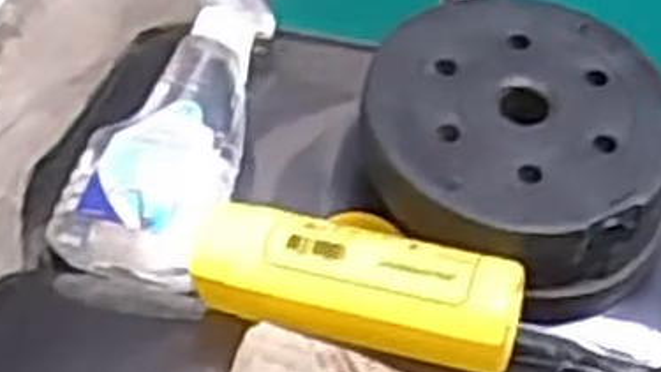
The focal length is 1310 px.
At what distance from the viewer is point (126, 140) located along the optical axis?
0.815 metres

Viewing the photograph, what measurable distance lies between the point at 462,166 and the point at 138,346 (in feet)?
0.705

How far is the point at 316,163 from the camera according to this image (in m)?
1.003

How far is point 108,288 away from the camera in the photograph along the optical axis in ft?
2.615

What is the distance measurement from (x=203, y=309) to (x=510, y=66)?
23.2 cm

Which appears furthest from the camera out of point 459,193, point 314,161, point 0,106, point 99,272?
point 0,106

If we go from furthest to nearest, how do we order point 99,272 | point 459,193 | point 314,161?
point 314,161
point 99,272
point 459,193

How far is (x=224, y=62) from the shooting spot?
2.811 ft

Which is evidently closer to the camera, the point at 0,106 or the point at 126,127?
the point at 126,127

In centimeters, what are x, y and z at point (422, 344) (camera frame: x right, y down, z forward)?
(5.0, 8.7, 72.0)

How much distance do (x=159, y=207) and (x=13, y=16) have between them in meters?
1.066

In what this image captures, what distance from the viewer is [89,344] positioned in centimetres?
77.5

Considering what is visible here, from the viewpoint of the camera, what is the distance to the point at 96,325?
0.778 metres

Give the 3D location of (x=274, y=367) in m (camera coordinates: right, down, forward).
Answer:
(-0.030, 0.096, 0.703)

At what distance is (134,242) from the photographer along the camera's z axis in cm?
78.1

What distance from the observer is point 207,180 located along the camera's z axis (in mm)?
805

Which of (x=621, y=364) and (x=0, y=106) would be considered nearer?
(x=621, y=364)

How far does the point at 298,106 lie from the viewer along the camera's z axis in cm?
96.7

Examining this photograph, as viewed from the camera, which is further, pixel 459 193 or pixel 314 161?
pixel 314 161

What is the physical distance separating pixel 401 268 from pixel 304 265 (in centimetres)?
5.3

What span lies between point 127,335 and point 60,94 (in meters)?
0.970

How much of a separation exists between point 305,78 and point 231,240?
263 mm

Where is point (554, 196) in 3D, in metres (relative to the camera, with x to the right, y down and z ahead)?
(0.125, 0.006, 0.728)
